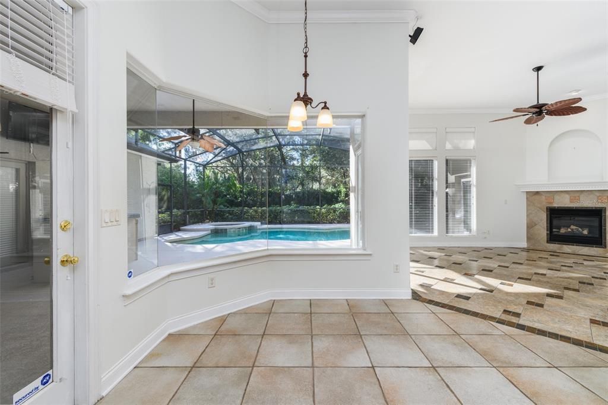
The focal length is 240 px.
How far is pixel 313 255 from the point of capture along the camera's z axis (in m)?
3.11

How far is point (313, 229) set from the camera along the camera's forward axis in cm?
331

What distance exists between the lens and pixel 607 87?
205 inches

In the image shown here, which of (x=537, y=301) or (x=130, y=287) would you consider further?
(x=537, y=301)

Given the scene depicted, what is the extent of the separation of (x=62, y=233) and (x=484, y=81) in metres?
6.82

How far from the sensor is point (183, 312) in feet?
7.97

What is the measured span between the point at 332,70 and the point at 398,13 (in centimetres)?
106

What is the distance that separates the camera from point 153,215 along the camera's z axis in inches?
93.2

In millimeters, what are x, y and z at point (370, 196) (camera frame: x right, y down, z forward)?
(856, -80, 3105)

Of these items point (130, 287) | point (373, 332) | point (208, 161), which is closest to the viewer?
point (130, 287)

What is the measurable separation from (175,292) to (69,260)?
1042 millimetres

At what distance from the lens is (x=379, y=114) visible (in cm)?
308

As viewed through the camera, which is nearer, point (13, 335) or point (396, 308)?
point (13, 335)

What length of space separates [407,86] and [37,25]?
3.33m

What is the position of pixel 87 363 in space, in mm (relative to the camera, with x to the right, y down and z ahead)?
(-1375, 1024, 1539)

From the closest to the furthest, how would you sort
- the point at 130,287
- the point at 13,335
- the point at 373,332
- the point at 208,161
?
the point at 13,335 → the point at 130,287 → the point at 373,332 → the point at 208,161

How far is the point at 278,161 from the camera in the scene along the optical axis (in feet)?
10.7

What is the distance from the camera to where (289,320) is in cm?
256

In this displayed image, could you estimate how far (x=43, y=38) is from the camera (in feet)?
4.56

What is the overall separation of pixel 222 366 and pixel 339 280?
169cm

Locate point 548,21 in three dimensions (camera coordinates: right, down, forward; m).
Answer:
(3.34, -2.47, 3.30)

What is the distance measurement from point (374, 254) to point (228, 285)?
1815 millimetres

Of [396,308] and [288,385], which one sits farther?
[396,308]
